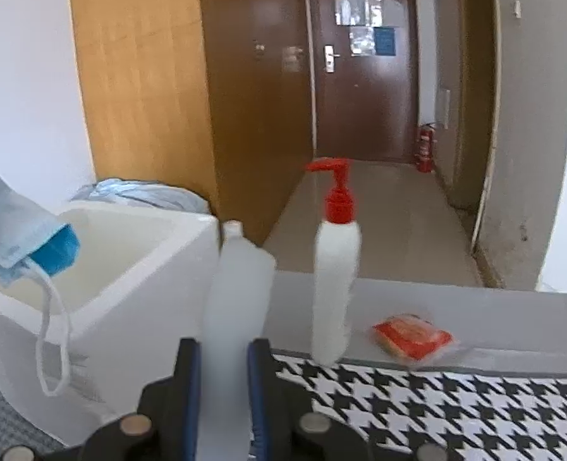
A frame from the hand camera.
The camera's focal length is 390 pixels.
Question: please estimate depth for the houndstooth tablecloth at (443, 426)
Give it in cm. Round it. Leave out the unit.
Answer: 30

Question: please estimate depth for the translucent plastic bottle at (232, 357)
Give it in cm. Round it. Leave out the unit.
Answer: 12

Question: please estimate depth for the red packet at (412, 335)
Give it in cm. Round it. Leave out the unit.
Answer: 38

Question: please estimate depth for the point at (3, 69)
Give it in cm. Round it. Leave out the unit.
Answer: 99

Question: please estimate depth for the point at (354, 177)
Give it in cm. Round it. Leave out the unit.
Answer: 332

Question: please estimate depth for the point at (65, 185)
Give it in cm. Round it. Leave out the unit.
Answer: 138

